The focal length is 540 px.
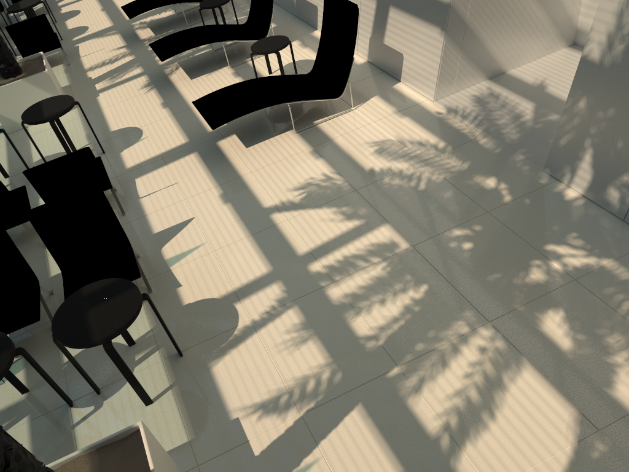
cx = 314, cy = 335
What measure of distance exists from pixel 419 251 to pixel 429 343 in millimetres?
1104

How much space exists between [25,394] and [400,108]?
5.29 metres

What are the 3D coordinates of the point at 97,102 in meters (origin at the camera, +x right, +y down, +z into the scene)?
(-3.45, -3.72, 8.54)

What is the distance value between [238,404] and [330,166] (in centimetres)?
324

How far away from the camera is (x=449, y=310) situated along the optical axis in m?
4.36

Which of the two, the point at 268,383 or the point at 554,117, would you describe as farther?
the point at 554,117

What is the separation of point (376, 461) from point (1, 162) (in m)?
7.24

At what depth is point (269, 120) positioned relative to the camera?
7.08 metres

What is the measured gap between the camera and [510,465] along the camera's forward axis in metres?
3.41

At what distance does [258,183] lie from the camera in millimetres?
6135

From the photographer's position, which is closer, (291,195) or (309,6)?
(291,195)

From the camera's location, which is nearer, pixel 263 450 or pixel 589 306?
pixel 263 450

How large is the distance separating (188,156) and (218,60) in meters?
2.95

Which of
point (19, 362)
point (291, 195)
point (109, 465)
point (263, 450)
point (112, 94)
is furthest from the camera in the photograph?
point (112, 94)

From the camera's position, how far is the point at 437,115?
6.39 metres

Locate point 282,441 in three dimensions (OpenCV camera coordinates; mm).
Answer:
(-230, 756, 3827)

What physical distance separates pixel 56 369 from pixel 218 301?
154cm

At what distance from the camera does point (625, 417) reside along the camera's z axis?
137 inches

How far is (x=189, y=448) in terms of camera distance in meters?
3.93

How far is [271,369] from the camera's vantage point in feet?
14.1

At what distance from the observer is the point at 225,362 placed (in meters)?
4.42

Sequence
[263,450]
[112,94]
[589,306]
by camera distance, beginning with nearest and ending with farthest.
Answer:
[263,450], [589,306], [112,94]

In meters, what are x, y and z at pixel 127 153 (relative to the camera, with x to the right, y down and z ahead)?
(-2.51, -2.44, 7.19)
